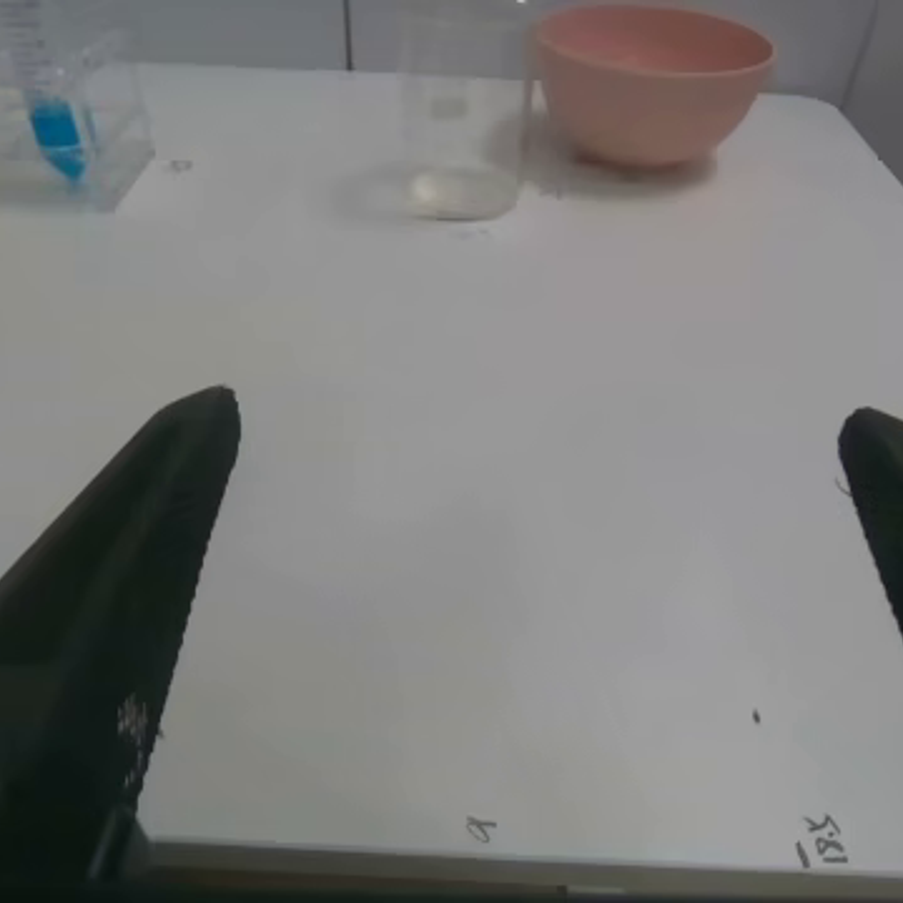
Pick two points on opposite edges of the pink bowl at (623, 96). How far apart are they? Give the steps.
Real span ≈ 12.6 cm
Opposite edges: (543, 86), (761, 86)
Span in the image = 761 - 543 = 218 px
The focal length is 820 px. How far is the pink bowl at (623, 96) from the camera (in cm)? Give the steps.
Depth = focal length * real span / span in the image = 820 * 12.6 / 218 = 47.4 cm
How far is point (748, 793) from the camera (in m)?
0.23
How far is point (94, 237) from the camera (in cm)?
44.4
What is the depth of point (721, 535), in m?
0.30
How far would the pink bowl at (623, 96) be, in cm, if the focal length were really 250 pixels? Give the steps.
Depth = focal length * real span / span in the image = 250 * 12.6 / 218 = 14.4 cm
